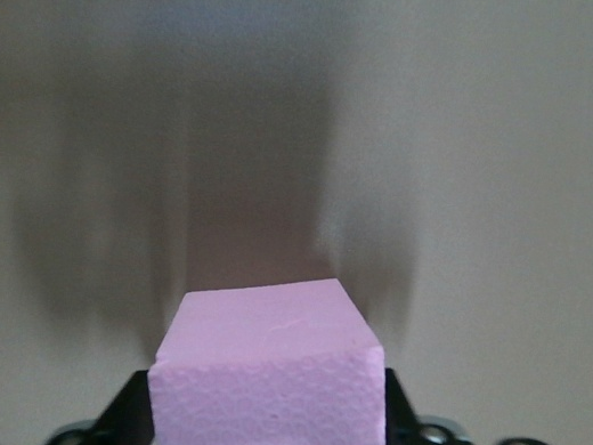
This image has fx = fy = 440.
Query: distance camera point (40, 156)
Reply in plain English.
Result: Along the camera's viewing axis, point (40, 156) is 6.0 in out.
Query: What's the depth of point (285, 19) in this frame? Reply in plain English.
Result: The distance from the camera to point (285, 19) is 6.2 in.
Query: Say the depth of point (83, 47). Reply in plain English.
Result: The estimated depth of point (83, 47) from the camera is 5.9 in.
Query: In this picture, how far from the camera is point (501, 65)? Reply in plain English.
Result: In camera coordinates, point (501, 65) has a depth of 6.6 in.
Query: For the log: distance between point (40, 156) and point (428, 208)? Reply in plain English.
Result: The actual distance between point (40, 156) and point (428, 208) is close to 5.6 in.
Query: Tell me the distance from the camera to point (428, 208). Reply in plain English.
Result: Point (428, 208) lies at roughly 6.8 in from the camera.
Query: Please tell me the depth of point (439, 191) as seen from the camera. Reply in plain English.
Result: Point (439, 191) lies at roughly 6.8 in from the camera.
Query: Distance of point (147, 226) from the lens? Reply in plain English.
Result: The depth at point (147, 226) is 6.3 in.
